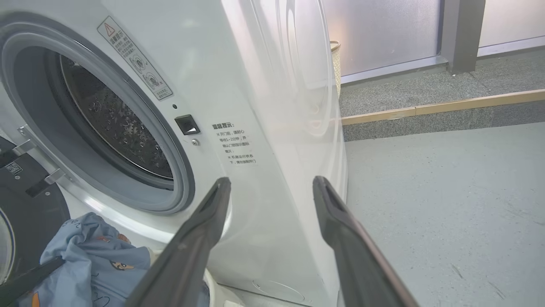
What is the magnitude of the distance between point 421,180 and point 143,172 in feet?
2.30

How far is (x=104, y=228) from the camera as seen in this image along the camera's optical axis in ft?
0.97

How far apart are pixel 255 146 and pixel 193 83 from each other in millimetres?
68

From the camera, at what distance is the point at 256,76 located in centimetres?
15.3

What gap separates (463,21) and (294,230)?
2.943 feet

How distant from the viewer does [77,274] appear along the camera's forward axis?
0.767 feet

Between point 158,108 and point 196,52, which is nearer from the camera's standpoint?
point 196,52

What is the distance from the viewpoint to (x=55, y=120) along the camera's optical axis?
1.147 feet

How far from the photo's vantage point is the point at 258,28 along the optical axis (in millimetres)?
158

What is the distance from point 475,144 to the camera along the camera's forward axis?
1.948ft

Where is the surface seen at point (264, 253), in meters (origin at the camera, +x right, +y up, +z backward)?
(-0.007, -0.143, -0.300)

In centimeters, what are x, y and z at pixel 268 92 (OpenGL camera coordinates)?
(-0.1, 4.9, -17.1)

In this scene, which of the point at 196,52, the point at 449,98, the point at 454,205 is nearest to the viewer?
the point at 196,52

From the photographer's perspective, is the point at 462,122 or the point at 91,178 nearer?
the point at 91,178

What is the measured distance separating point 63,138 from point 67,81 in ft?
0.33

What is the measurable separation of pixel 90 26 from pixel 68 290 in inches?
10.93

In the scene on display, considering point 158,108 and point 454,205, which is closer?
point 158,108

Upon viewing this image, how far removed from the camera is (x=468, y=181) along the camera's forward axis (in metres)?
0.52

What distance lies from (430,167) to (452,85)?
322 mm

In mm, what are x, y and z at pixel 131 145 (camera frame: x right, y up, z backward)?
(-315, 17, -476)

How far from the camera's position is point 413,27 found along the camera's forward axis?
2.537 feet

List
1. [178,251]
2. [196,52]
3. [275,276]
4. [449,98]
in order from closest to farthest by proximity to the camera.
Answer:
1. [178,251]
2. [196,52]
3. [275,276]
4. [449,98]

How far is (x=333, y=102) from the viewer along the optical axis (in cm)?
46.2
